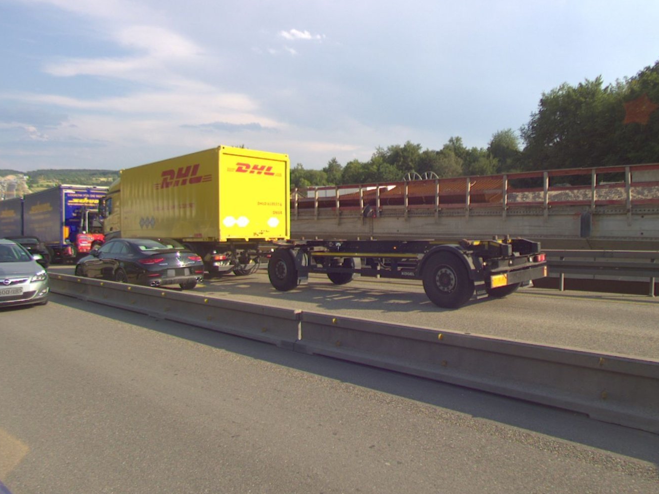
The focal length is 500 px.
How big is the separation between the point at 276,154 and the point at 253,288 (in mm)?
4572

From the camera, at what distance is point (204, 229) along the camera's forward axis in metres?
15.6

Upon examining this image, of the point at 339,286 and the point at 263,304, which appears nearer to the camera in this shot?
the point at 263,304

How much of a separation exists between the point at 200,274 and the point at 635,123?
64031 millimetres

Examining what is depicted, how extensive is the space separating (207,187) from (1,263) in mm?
5461

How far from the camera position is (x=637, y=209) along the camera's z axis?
15.3 metres

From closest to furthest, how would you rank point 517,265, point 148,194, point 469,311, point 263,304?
point 469,311, point 517,265, point 263,304, point 148,194

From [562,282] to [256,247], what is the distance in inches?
372

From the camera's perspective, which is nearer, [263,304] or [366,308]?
[366,308]

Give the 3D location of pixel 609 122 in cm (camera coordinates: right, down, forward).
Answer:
(3775, -1638, 6380)

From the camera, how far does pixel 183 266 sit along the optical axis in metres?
12.5

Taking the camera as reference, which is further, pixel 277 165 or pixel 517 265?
pixel 277 165

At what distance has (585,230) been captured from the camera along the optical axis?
16.1 m

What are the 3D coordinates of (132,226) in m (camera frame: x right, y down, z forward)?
(-7.33, -0.76, 19.57)

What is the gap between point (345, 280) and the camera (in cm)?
1419

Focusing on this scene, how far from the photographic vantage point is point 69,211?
2723 cm

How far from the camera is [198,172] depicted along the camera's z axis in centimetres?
1571

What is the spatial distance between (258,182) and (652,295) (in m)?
11.2

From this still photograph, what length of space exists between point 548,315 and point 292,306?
16.0ft

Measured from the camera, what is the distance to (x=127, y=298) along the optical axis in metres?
10.6

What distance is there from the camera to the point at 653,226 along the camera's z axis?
591 inches

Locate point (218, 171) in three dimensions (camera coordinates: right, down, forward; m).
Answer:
(-3.21, -2.16, 14.94)

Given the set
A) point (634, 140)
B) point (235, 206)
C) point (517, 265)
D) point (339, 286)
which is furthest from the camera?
point (634, 140)
